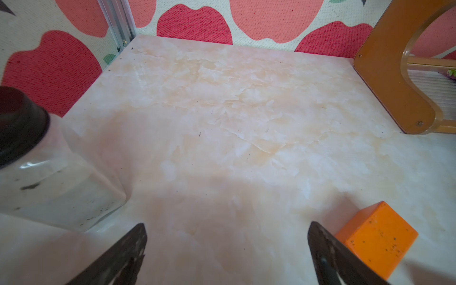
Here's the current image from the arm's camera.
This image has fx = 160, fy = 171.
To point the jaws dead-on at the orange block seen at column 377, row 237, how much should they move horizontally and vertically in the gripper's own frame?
Right by 11.8 cm / down by 3.1 cm
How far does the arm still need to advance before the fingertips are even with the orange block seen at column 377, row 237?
Approx. 1.6 cm
